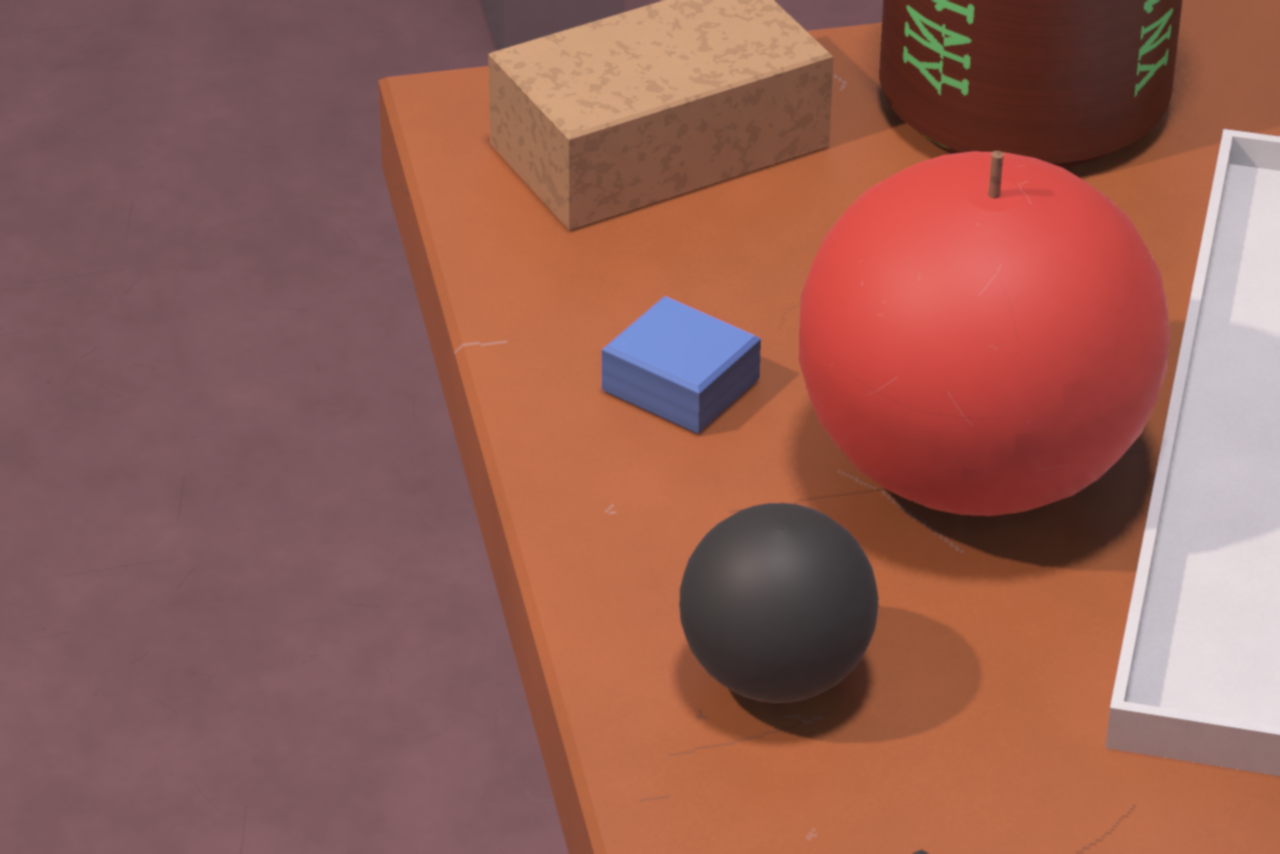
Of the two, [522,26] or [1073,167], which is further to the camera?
[522,26]

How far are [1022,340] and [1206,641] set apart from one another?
7.4cm

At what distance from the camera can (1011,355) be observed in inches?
31.33

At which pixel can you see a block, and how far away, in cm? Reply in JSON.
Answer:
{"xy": [681, 364], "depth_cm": 86.1}

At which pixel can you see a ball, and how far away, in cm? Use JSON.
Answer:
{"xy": [778, 602], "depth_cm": 77.2}

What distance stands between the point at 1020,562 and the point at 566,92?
6.56 inches

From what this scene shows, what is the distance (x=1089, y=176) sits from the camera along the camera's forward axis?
940mm

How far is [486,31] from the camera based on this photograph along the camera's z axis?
8.758 ft

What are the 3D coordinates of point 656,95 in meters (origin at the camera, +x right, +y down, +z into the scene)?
(0.004, -0.077, 0.916)

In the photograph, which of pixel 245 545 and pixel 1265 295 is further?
pixel 245 545

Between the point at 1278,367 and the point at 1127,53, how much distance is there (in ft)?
0.292

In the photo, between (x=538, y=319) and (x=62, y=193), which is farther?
(x=62, y=193)

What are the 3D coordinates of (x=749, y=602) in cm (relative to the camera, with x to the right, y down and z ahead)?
(2.1, 3.4, 77.3)

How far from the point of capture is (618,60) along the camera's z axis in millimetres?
927

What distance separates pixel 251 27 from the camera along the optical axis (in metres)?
2.671

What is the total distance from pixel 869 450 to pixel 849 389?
14 mm

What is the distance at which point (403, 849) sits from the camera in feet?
6.807

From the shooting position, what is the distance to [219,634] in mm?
2202

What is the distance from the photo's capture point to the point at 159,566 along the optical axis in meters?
2.246
